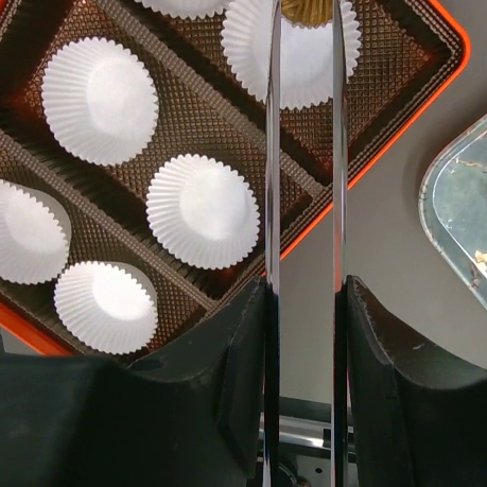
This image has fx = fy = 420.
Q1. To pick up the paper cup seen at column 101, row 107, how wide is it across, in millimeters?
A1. Roughly 70 millimeters.

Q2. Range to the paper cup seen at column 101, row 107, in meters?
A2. Estimated at 0.264 meters.

